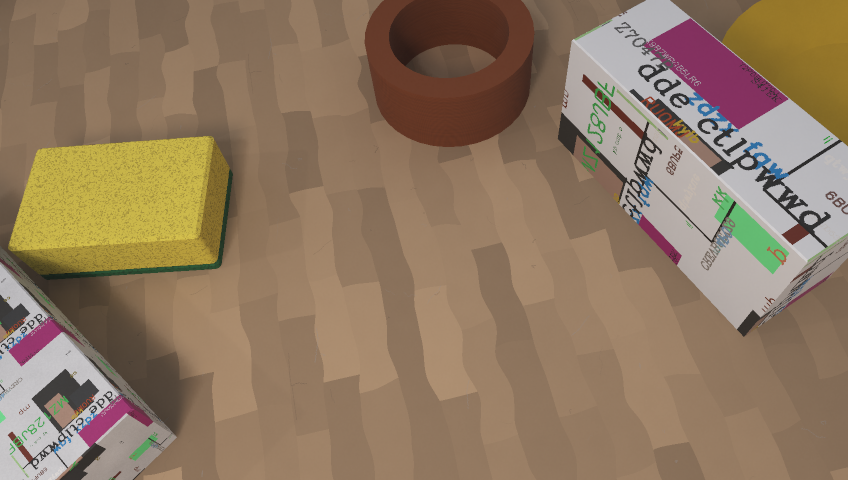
The sponge seen at (124, 209) is more remote from the camera than the spot at (784, 98) by 6 centimeters.
From the lens, the box seen at (708, 160) is about 33 centimeters away.
The direct distance between the spot at (794, 92) and the spot at (84, 428) works out to 46 centimeters.
From where the picture was taken, the spot at (515, 1) is about 45 centimeters away.
Of the spot at (84, 428) and the spot at (794, 92), the one sitting further away is the spot at (794, 92).
Depth-wise, the spot at (784, 14) exceeds the spot at (749, 225) by 15 centimeters.
